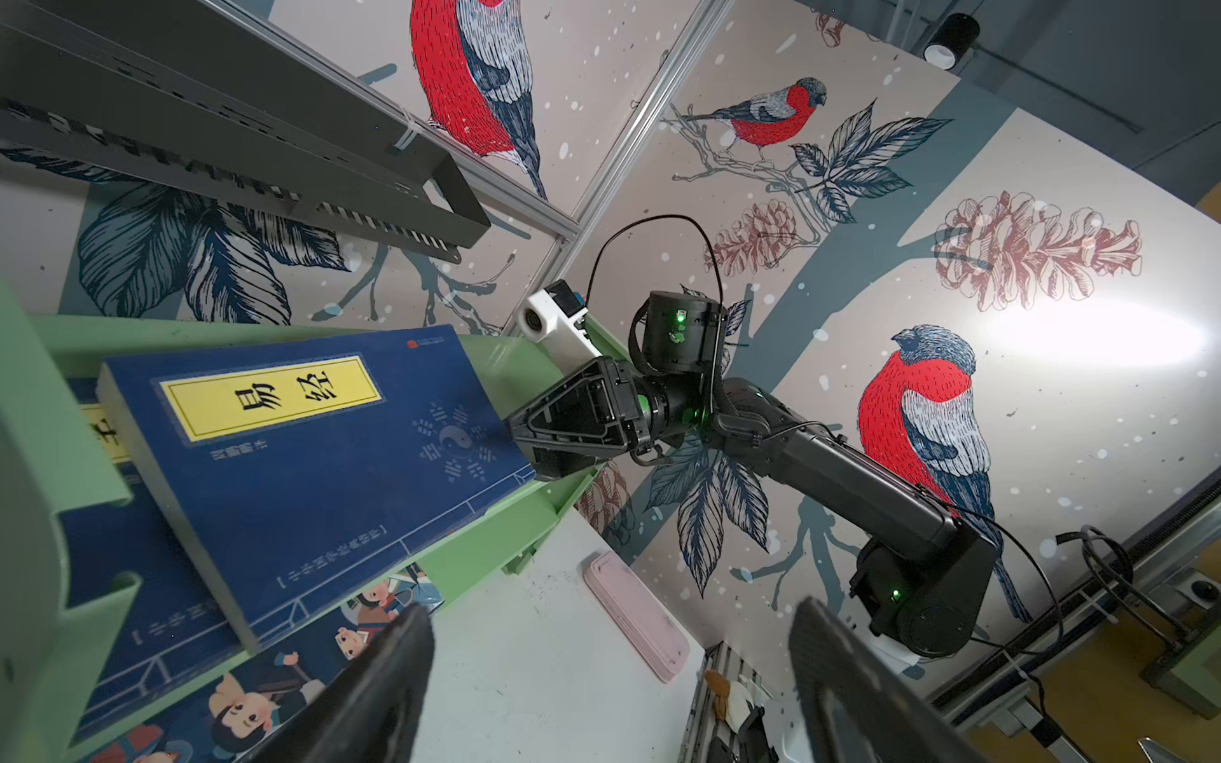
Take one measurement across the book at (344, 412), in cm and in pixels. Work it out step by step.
True size ≈ 18.9 cm
Endpoints: (164, 515), (461, 346)
Apparent size = √((461 - 164)² + (515 - 346)²) = 342 px
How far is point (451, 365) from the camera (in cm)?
31.9
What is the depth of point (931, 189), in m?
0.661
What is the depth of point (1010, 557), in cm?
66.2
